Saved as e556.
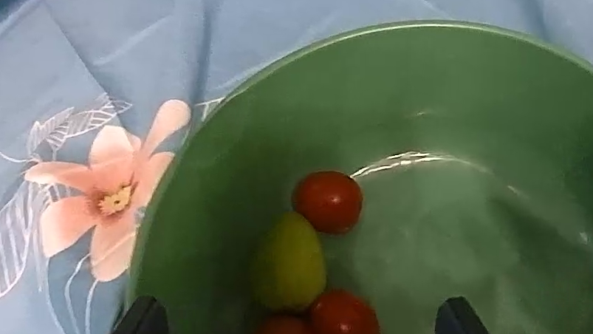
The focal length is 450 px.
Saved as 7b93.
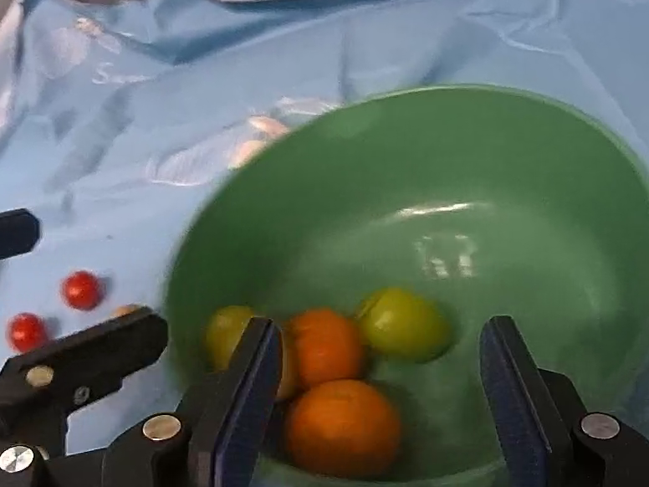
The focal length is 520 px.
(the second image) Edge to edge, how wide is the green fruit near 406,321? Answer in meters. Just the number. 0.045
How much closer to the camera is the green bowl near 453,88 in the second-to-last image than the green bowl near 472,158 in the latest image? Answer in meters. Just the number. 0.087
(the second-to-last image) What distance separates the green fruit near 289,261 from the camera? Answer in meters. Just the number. 0.181
